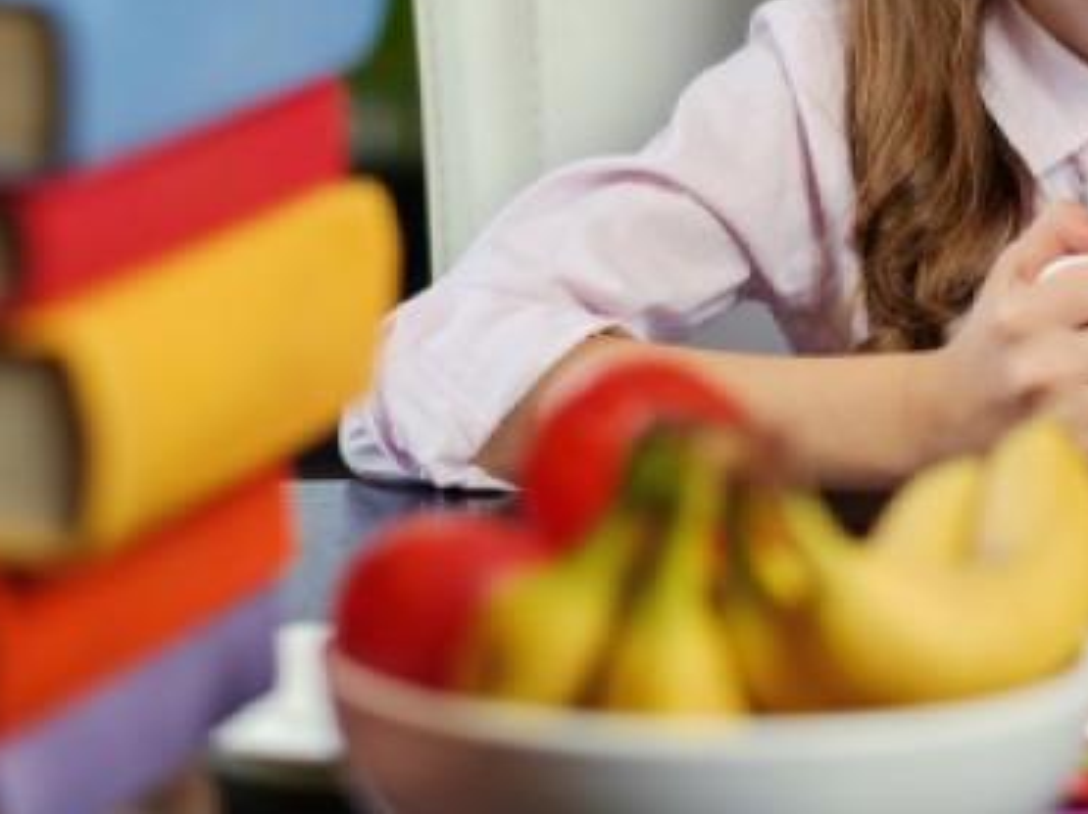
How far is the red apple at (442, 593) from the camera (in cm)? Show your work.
Edges: (488, 515), (373, 670)
Actual size ≈ 3.9 cm
Size in the image = √((488 − 373)² + (670 − 515)²) = 193 px
Focal length ≈ 5530 px
Depth = focal length × actual size / size in the image = 5530 × 3.9 / 193 = 111.7 cm
